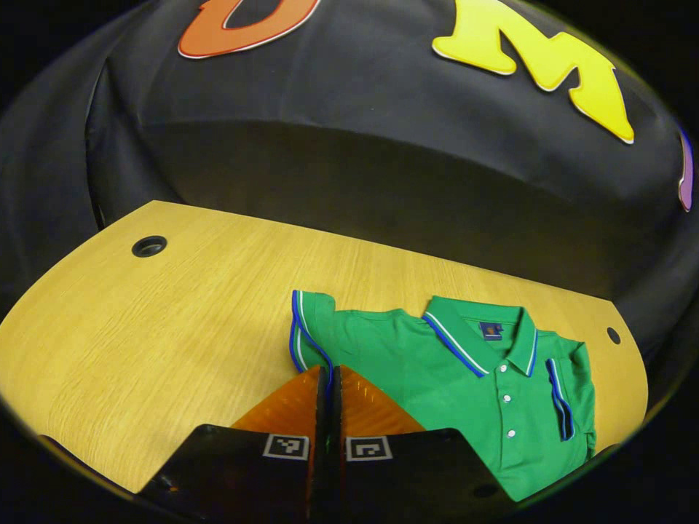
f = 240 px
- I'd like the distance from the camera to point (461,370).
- The depth is 192 millimeters.
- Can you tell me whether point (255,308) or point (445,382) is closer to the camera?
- That's point (445,382).
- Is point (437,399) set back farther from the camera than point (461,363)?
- No
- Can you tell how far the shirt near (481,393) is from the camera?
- The shirt near (481,393) sits about 172 millimeters away.
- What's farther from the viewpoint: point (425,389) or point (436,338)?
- Point (436,338).
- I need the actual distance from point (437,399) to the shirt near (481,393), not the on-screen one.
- Somewhere around 55 millimeters.
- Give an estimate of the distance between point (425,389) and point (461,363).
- Close to 52 millimeters.
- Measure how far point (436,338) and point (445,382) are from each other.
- My estimate is 56 millimeters.
